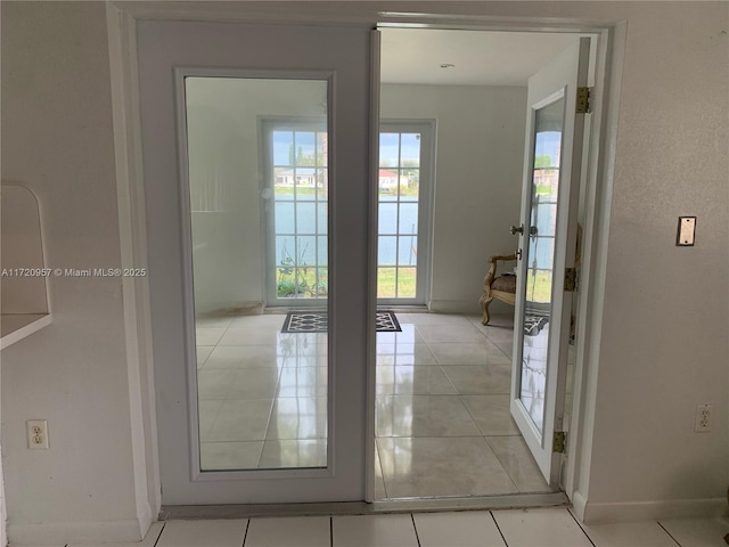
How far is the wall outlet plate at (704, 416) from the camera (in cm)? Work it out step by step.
Edge pixels: (705, 404), (702, 432)
Actual size ≈ 11.5 cm
Size in pixels = √((705 - 702)² + (432 - 404)²) = 28 px
Focal length ≈ 500 px
Depth = focal length · actual size / size in pixels = 500 · 11.5 / 28 = 205.4 cm
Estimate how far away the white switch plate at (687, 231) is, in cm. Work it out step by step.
Edge pixels: (688, 216), (684, 246)
Actual size ≈ 11.6 cm
Size in pixels = √((688 - 684)² + (246 - 216)²) = 30 px
Depth = focal length · actual size / size in pixels = 500 · 11.6 / 30 = 193.3 cm
